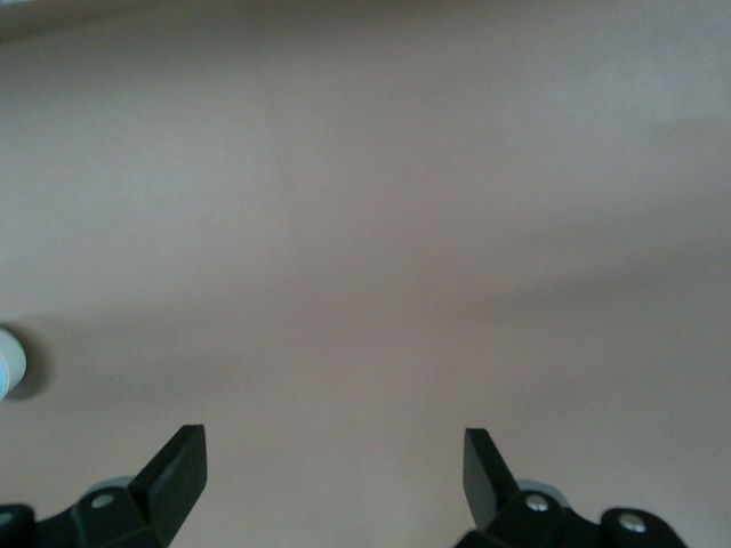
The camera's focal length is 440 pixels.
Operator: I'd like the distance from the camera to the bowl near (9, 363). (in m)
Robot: 0.601 meters from the camera.
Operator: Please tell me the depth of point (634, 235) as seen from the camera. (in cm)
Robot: It's roughly 55.7 centimeters from the lens.
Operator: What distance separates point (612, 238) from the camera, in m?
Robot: That's 0.560 meters.
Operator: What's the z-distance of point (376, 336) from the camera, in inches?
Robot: 23.7 inches.
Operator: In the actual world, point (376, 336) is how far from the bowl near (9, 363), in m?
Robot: Around 0.505 meters.
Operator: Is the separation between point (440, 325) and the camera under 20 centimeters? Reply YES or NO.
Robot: NO
